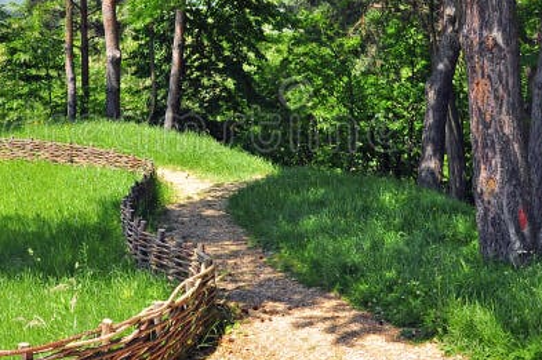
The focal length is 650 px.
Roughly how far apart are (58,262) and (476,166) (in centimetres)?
537

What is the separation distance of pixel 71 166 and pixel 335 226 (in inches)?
341

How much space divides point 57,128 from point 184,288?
15.1 metres

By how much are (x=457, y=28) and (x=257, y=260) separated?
5.98m

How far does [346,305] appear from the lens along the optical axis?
24.6 ft

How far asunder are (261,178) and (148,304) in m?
8.15

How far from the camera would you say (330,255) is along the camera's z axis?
847 cm

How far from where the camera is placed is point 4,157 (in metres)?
17.3

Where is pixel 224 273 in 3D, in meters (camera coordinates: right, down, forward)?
(-0.58, 1.13, 8.07)

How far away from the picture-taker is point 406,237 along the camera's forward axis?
8.82 metres

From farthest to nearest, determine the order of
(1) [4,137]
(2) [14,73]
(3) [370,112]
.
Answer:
(2) [14,73]
(3) [370,112]
(1) [4,137]

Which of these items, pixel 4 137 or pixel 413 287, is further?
pixel 4 137

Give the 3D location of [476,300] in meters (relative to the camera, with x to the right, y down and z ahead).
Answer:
(1.96, 1.13, 6.66)

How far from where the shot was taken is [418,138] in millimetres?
26938

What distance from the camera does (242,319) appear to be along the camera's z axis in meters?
7.11

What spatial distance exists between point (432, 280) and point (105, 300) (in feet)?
11.2

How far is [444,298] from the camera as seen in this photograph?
6846mm

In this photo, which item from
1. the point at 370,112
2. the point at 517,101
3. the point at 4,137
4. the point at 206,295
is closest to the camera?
the point at 206,295

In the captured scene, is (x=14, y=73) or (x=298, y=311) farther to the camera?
(x=14, y=73)

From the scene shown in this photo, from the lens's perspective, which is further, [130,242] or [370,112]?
[370,112]

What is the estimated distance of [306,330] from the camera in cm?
684

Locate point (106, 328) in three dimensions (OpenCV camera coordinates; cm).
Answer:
(-127, 114, 509)

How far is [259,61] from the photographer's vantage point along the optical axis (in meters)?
25.2
